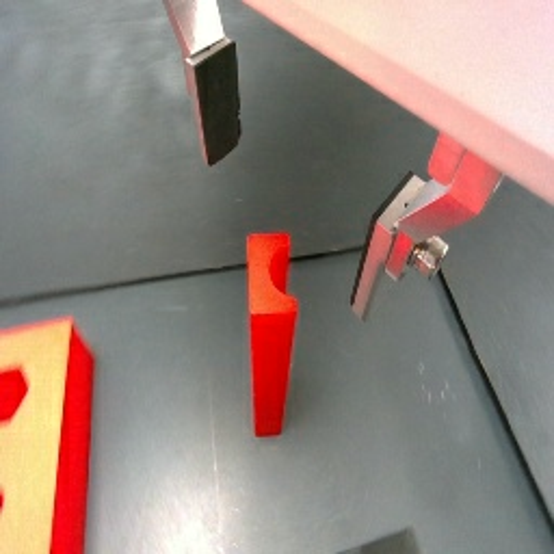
Q: Give me the range from the camera to the point at column 46, row 414. I need it in mm. No need to be exact. Just the number.
A: 237
Q: How far is it from the point at column 494, row 143 over to the point at column 33, row 526, in mm? No need to be exact. Just the number.
A: 272
Q: Is the point at column 126, row 178 nearer the camera than the point at column 33, row 526 is? (Y/N)
A: N.
Q: From where the camera stands, is the point at column 427, row 453 or the point at column 524, row 133 closer?
A: point at column 524, row 133
Q: Which one is deeper in the image, the point at column 494, row 143 or the point at column 334, row 472?
A: point at column 334, row 472
